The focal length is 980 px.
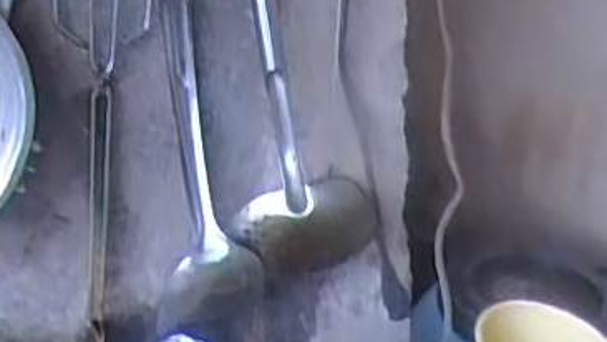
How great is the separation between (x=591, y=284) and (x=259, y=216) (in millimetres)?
849

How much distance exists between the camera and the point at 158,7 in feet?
2.652

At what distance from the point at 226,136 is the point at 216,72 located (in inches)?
2.34

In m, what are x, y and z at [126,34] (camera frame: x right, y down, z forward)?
(-0.144, -0.112, 0.811)

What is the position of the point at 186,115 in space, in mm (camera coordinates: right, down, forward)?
(-101, -48, 859)

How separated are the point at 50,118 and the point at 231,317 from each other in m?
0.271

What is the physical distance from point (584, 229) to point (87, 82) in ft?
4.448

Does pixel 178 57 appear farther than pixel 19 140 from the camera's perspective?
Yes

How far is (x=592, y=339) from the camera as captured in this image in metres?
1.075

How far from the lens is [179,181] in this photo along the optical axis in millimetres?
878

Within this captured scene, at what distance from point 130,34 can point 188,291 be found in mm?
241

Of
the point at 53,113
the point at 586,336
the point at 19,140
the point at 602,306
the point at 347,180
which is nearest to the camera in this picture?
the point at 19,140

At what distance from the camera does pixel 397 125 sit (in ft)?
3.300

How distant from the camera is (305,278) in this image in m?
0.977

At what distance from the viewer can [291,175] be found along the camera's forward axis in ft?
2.804

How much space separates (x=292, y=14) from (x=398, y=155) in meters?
0.217

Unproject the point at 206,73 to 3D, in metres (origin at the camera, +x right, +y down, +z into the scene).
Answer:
(-0.084, -0.085, 0.861)

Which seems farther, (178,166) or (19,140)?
(178,166)

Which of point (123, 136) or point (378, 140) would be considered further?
point (378, 140)

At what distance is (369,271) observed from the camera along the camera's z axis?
3.297 ft

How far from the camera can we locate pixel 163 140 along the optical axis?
86.0cm

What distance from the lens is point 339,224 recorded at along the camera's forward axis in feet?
2.971

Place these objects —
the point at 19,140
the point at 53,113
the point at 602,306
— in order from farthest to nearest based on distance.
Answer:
the point at 602,306
the point at 53,113
the point at 19,140
